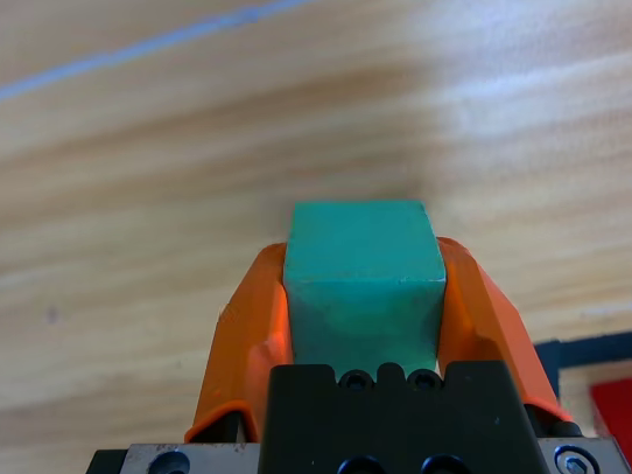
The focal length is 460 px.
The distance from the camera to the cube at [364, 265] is 4.6 inches.
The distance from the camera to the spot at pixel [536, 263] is 6.6 inches.
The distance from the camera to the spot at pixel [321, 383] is 3.0 inches.
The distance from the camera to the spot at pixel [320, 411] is 2.8 inches.
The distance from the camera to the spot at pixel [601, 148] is 5.5 inches.
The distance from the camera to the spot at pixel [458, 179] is 5.9 inches.
